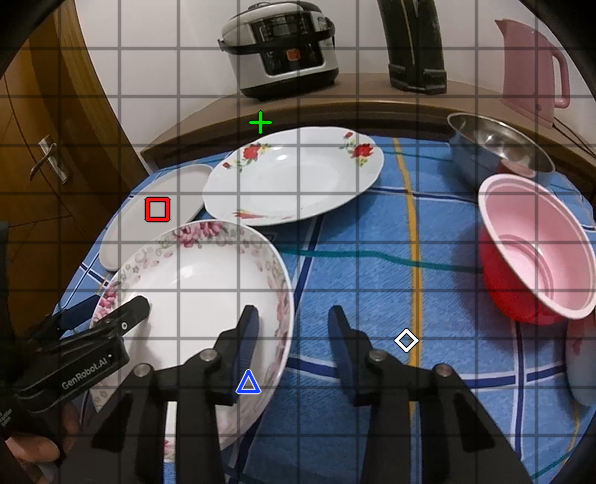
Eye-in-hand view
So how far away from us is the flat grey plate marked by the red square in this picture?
~10.9 inches
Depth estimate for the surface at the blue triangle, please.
~4.3 inches
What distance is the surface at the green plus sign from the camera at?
~12.6 inches
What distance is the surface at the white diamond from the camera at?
~4.3 inches
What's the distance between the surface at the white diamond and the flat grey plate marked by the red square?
~12.7 inches
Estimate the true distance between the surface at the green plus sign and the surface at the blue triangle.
~13.8 inches
